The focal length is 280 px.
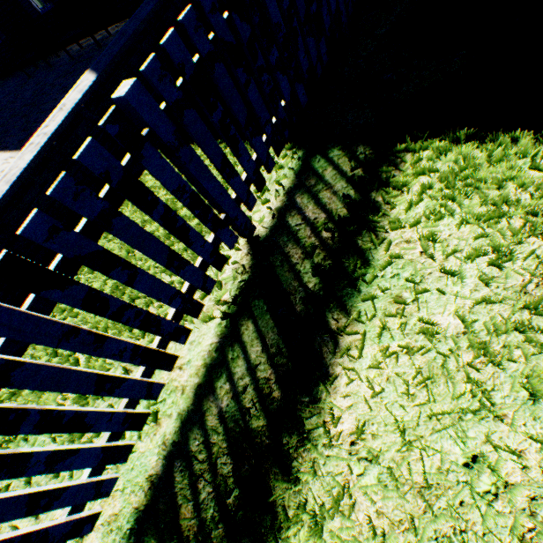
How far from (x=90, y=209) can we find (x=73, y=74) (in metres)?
9.59

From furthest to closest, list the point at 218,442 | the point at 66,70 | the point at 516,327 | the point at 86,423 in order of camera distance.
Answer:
the point at 66,70 → the point at 218,442 → the point at 86,423 → the point at 516,327

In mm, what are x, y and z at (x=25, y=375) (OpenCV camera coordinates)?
(-1141, 483, 1292)

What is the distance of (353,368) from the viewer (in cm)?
170

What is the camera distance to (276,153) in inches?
101

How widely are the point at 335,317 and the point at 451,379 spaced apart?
2.32ft

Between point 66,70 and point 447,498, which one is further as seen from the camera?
point 66,70

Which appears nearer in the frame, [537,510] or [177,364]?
[537,510]

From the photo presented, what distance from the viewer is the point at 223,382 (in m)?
2.04

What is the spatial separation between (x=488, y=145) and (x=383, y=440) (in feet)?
6.60

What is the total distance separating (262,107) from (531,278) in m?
2.14

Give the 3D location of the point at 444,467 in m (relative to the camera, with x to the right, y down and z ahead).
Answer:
(0.83, 0.95, 1.38)

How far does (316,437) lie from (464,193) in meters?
1.80

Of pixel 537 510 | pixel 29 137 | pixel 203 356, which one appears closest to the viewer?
pixel 537 510

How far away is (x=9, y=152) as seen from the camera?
23.3 ft

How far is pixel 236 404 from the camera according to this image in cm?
193

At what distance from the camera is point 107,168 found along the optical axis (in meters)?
1.40

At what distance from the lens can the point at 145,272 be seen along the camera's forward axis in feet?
5.59

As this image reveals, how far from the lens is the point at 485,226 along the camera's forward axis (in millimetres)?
1773

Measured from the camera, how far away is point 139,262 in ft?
9.97

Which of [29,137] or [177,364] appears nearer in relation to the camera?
[177,364]

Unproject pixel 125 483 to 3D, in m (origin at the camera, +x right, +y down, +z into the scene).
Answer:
(-1.04, 1.51, 2.01)

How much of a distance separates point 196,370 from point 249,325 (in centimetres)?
54
